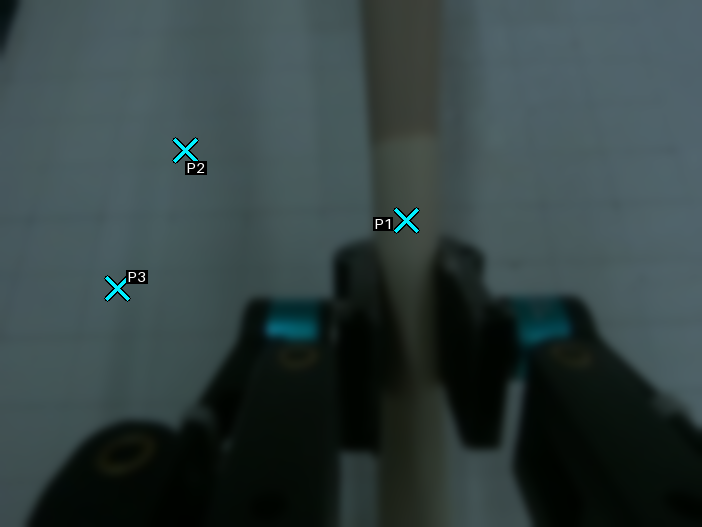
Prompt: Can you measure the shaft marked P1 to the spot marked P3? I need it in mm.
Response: 101

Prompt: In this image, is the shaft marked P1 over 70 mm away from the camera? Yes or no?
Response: yes

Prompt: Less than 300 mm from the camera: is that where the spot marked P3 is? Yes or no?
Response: yes

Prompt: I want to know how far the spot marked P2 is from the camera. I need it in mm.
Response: 164

